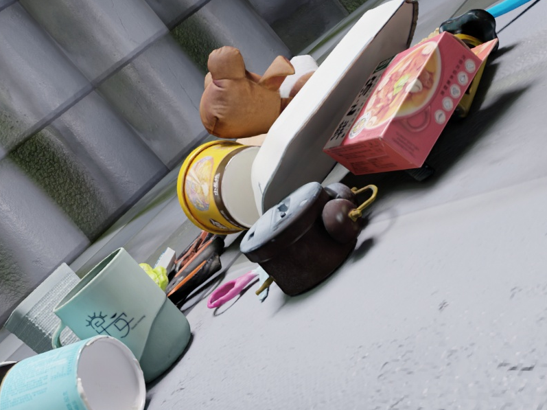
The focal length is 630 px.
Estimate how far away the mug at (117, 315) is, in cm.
58.5
